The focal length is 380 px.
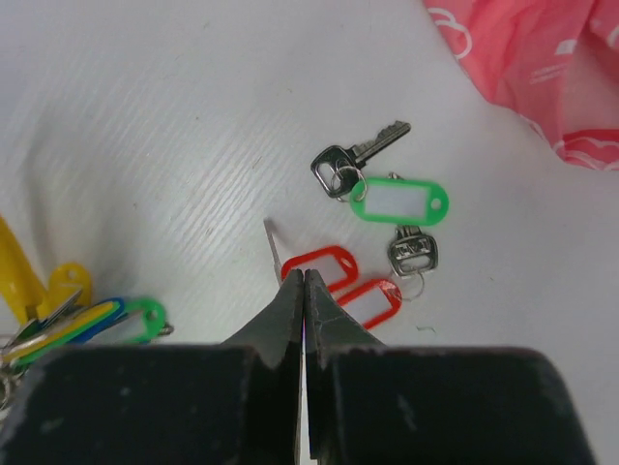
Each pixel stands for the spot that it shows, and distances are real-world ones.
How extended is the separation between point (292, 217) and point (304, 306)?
91 mm

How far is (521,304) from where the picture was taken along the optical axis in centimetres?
18.9

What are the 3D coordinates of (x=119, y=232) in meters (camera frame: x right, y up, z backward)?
(-0.102, 0.000, -0.202)

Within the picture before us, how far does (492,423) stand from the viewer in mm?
31

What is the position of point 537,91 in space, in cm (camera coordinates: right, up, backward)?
(9.2, 5.7, -15.0)

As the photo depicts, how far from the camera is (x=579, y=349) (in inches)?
7.44

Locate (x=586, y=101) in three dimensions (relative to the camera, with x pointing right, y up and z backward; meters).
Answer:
(0.107, 0.051, -0.145)

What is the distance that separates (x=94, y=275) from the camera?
20.6cm

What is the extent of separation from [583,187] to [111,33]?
9.74 inches

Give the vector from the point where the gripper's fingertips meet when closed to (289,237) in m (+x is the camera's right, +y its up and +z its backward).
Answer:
(-0.008, 0.015, -0.045)

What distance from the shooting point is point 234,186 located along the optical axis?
0.194 m

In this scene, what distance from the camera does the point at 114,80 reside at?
7.61 inches

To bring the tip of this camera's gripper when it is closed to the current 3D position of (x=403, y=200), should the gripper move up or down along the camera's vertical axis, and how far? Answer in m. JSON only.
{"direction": "up", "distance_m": 0.033}

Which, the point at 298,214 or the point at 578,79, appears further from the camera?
the point at 298,214

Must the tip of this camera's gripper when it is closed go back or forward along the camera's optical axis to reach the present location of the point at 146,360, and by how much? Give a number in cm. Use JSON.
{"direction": "back", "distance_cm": 11.6}

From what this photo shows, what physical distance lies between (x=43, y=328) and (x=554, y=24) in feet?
0.855

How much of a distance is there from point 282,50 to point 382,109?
5.7 centimetres

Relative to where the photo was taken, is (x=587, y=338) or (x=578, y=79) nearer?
(x=578, y=79)

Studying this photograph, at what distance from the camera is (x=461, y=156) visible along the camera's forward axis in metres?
0.184

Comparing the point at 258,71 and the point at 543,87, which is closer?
the point at 543,87

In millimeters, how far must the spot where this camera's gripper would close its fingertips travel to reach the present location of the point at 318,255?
46

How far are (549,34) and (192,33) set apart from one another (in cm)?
16.0

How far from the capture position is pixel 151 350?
35mm

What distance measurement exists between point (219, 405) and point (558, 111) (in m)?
0.163

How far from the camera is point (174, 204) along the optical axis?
198mm
